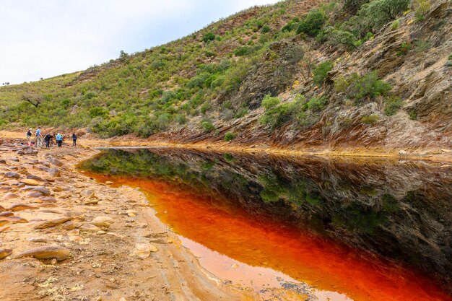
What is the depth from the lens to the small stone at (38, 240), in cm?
516.0
